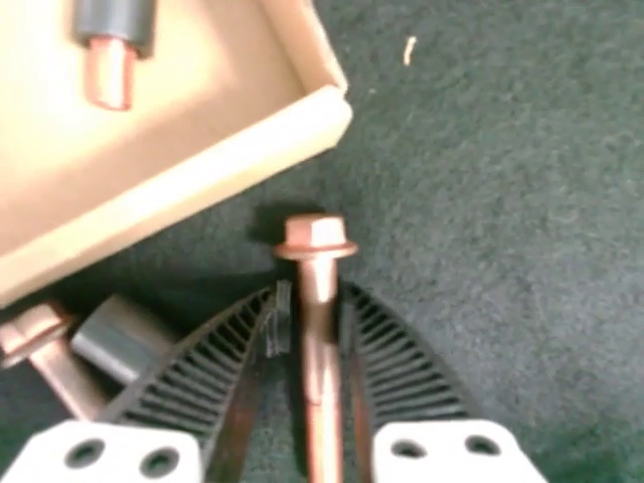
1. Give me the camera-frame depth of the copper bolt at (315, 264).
10.9 centimetres
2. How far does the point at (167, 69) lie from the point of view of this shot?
11.5 centimetres
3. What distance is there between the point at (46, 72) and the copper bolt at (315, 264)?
8.2 centimetres
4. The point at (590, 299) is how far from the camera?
12.4 centimetres
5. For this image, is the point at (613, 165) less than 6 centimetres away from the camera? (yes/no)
No
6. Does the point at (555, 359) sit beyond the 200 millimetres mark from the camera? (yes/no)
No
